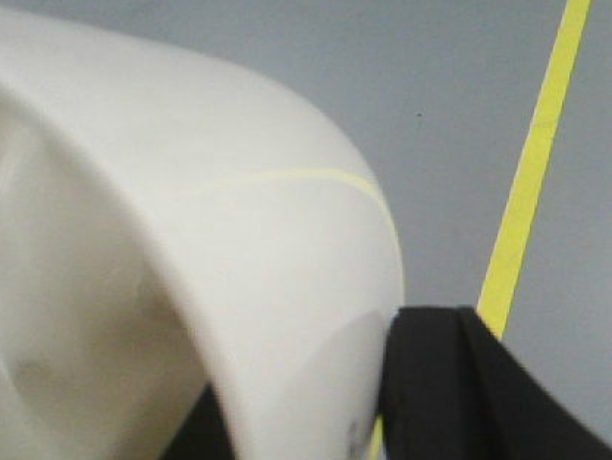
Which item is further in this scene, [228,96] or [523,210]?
[523,210]

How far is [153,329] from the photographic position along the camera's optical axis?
0.561 feet

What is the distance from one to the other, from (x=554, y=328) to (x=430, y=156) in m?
0.490

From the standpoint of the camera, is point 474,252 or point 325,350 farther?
point 474,252

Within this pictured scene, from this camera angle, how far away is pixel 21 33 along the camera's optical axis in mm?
94

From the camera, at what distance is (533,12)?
1.620 meters

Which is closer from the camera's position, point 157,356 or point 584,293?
point 157,356

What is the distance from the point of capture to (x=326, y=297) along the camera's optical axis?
0.100 metres

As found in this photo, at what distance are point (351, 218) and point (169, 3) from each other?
6.422ft

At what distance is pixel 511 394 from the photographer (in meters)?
0.091

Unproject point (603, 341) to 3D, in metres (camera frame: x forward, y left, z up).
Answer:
(1.133, -0.464, -0.174)

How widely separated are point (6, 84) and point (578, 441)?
72 mm

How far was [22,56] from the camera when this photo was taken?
85 millimetres

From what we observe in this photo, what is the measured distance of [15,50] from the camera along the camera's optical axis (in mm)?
86

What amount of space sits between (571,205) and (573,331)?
0.212 metres

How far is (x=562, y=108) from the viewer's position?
149.0cm

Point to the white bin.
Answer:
[106,202]

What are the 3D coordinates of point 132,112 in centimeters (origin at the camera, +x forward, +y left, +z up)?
(8.7, 2.1, 1.4)
